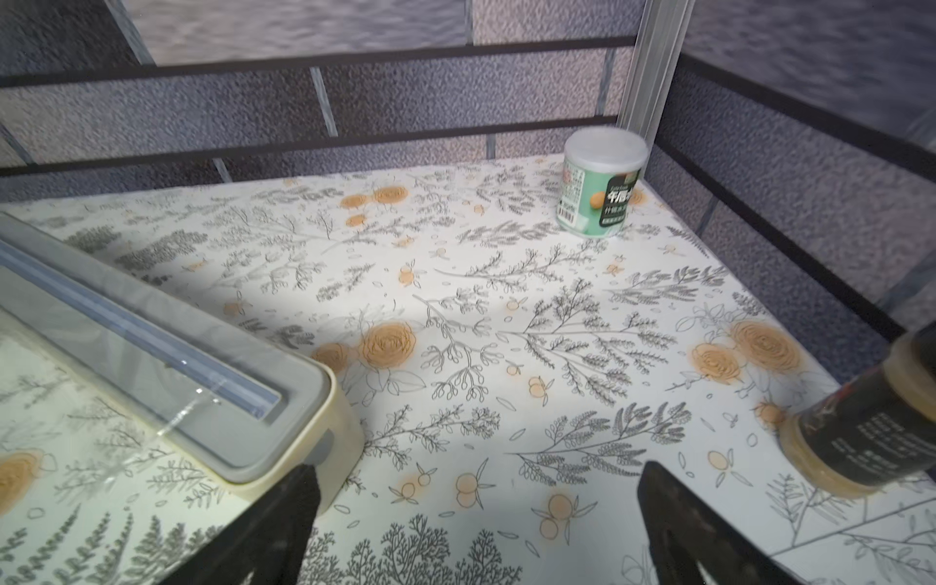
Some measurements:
* **alignment offset from the gripper's centerline to the white-lidded jar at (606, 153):** 107 millimeters right, 65 millimeters up
* **the white-lidded jar camera distance:** 269 millimeters
* **the plastic wrap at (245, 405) offset from gripper (L/R):** 98 millimeters left
* **remaining end effector advance to the plastic wrap:** 42 millimeters
